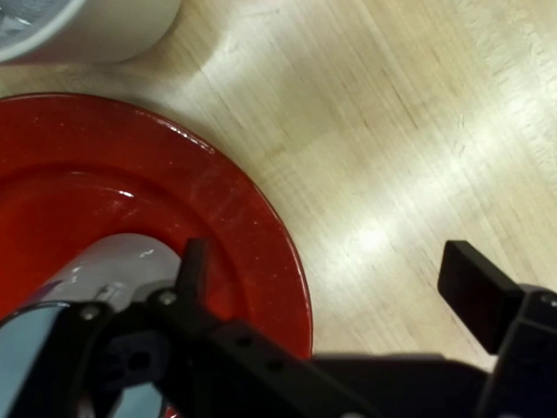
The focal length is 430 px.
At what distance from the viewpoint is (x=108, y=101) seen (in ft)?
0.669

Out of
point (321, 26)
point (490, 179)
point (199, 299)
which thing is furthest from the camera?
point (490, 179)

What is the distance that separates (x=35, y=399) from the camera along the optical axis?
0.251 ft

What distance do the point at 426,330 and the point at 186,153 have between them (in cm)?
17.5

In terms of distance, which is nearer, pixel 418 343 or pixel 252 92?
pixel 252 92

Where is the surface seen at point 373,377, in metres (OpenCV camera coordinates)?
(0.020, 0.035, 0.090)

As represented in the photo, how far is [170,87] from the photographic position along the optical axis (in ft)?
0.732

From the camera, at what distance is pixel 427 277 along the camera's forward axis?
25.2 cm

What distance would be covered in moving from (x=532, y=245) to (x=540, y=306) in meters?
0.148

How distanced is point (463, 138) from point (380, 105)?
4.7 centimetres

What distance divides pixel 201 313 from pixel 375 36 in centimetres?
17.2

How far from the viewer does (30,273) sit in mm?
242

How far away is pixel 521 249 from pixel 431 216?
0.054 metres

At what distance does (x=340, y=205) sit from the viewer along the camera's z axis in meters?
0.240

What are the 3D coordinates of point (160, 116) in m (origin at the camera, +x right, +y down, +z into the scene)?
(-0.058, -0.045, 0.205)

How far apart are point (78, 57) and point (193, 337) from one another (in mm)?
116

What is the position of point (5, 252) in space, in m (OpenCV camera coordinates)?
(-0.159, 0.026, 0.238)

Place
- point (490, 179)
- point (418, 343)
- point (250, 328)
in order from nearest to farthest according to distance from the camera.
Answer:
point (250, 328), point (490, 179), point (418, 343)

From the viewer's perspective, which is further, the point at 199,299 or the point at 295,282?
the point at 295,282

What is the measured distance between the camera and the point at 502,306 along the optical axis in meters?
0.129

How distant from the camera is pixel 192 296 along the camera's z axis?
11.8 cm

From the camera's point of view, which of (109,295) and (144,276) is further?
(144,276)

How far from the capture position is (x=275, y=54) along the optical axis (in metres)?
0.219
